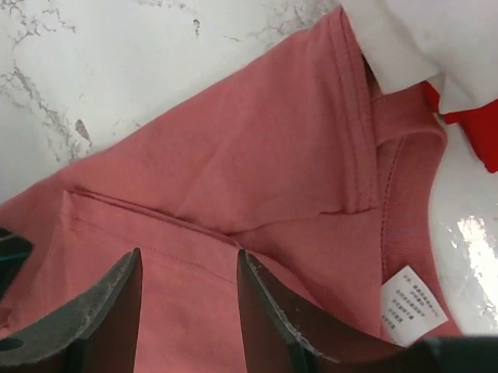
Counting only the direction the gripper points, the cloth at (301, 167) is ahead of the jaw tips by 46 millimetres.
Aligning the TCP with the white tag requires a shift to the right.
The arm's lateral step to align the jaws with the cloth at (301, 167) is 47 millimetres right.
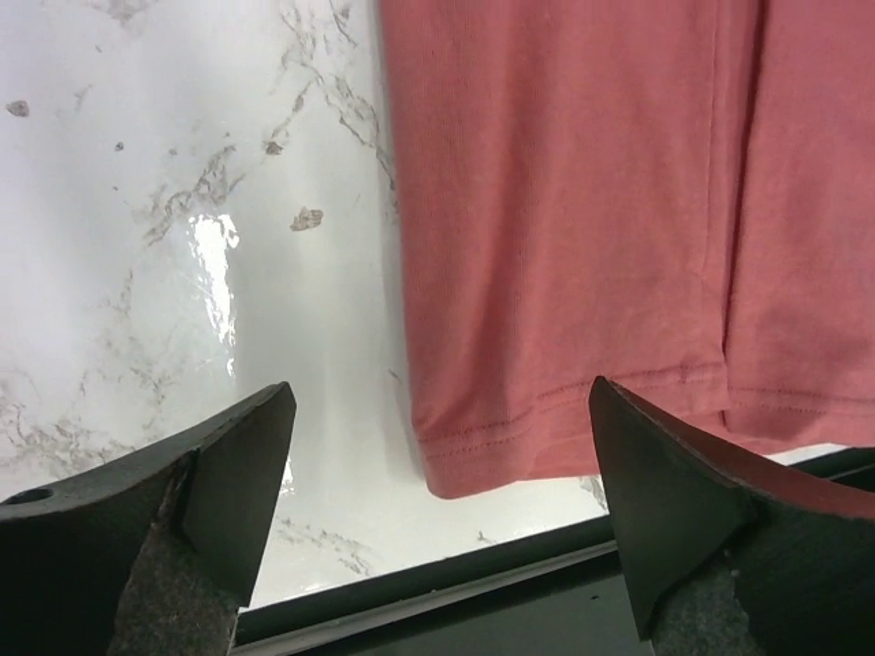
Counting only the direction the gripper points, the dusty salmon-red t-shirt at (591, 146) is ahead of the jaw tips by 92 millimetres.
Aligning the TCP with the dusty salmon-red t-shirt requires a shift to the right.
